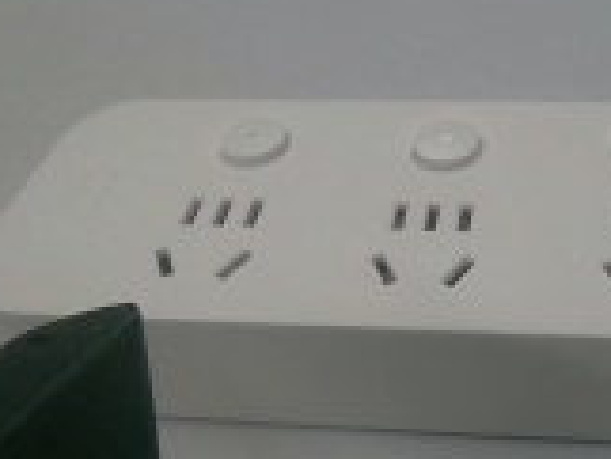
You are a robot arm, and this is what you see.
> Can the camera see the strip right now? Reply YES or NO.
YES
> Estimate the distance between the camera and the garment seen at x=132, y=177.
I can't spot any garment.
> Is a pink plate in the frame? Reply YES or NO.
NO
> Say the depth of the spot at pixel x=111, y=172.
7.3 inches
